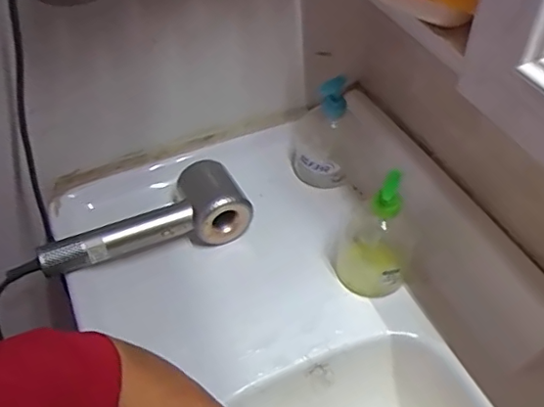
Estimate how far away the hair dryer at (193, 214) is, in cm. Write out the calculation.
Endpoints: (45, 274), (229, 174)
Actual size ~ 26.5 cm
Size in pixels = sqrt((229 - 45)**2 + (274 - 174)**2) = 209 px
Focal length ~ 570 px
Depth = focal length * actual size / size in pixels = 570 * 26.5 / 209 = 72.3 cm
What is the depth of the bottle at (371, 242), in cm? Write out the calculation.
Endpoints: (389, 170), (388, 294)
Actual size ~ 14.0 cm
Size in pixels = sqrt((389 - 388)**2 + (294 - 170)**2) = 124 px
Depth = focal length * actual size / size in pixels = 570 * 14.0 / 124 = 64.4 cm
